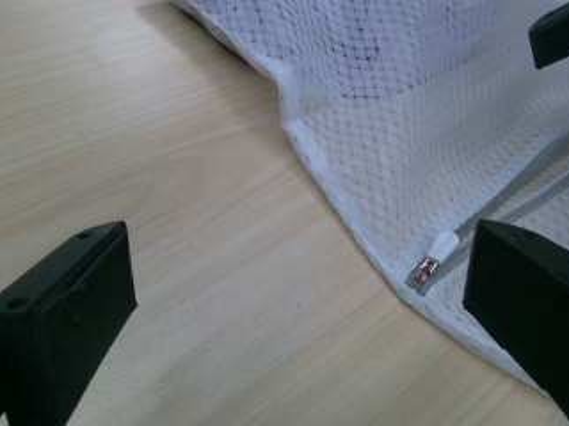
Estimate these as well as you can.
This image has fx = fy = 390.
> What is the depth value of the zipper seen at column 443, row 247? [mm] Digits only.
189
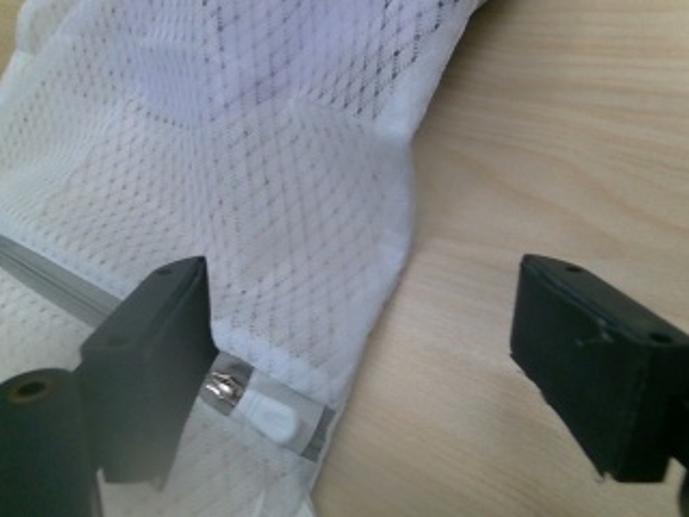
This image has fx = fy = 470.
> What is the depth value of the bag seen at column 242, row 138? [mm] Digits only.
193
